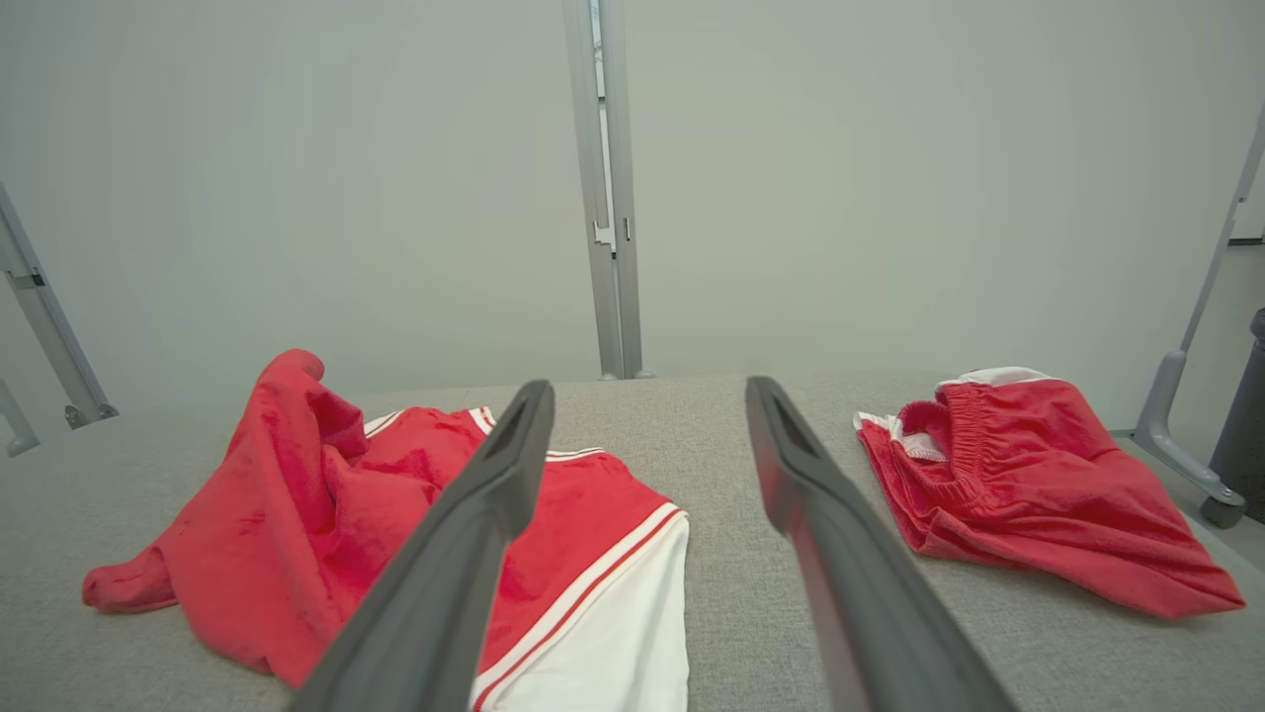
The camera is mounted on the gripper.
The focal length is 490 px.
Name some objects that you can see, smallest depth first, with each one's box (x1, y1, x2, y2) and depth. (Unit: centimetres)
- gray rolling stand: [291, 378, 1015, 712], 5.8 cm
- red and white shirt: [366, 407, 688, 710], 24.9 cm
- red cloth: [82, 350, 668, 686], 29.6 cm
- red cloth: [856, 369, 1244, 618], 30.4 cm

